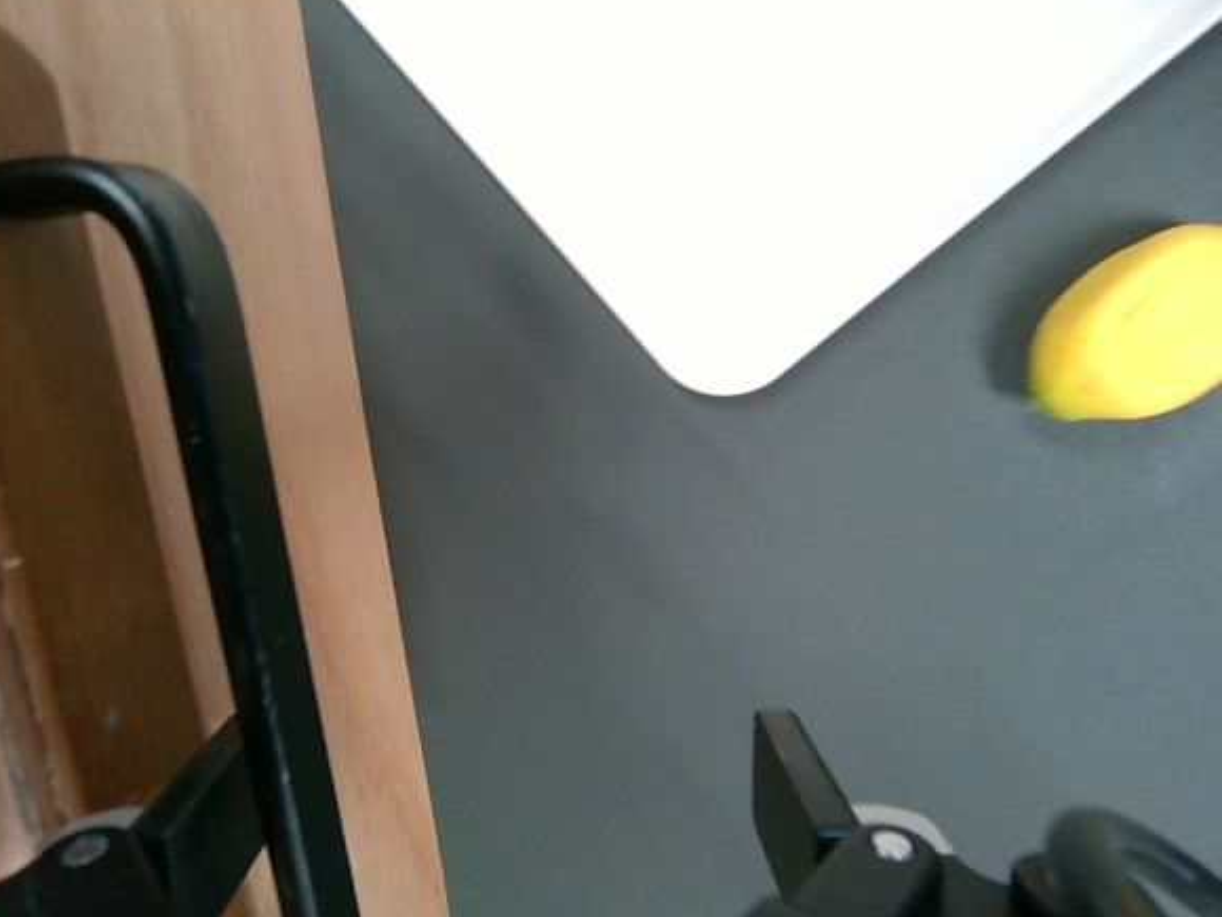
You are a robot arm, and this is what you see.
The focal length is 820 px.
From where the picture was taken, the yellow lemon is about 0.288 metres away.
